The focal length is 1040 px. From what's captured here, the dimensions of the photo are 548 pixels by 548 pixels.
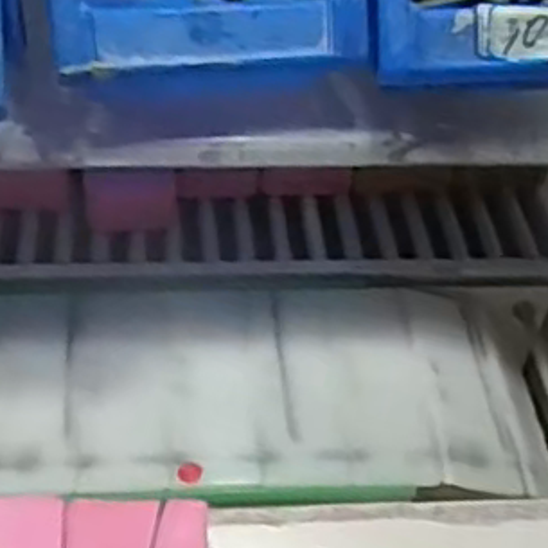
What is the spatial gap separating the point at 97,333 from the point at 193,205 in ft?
0.356

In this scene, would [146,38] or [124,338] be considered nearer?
[146,38]

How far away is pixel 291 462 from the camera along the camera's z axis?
43.8 cm

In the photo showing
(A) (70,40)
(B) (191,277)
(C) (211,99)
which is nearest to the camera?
(A) (70,40)

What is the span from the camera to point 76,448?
43.1cm

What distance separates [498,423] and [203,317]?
5.61 inches

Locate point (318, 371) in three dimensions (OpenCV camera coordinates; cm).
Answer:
(2.0, 4.4, 47.0)

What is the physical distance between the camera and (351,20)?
16.33 inches

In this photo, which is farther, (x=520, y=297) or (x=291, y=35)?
(x=520, y=297)

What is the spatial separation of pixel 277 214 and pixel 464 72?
0.158 m

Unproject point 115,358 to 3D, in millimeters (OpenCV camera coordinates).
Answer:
(-71, 38, 464)

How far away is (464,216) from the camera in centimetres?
56.6

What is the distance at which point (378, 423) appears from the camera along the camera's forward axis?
0.453 m

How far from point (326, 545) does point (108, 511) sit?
0.093m

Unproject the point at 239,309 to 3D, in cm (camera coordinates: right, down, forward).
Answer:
(-1.6, 1.7, 49.2)

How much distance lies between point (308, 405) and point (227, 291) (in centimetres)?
7.6

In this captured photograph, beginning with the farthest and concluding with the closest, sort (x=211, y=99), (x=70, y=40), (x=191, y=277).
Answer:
(x=191, y=277) → (x=211, y=99) → (x=70, y=40)

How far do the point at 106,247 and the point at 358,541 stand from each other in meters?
0.198

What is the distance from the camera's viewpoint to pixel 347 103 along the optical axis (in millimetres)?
451

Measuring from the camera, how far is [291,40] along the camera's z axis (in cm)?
41.2

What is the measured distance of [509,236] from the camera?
557 mm

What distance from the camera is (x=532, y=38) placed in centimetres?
42.4

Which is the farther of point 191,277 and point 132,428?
point 191,277
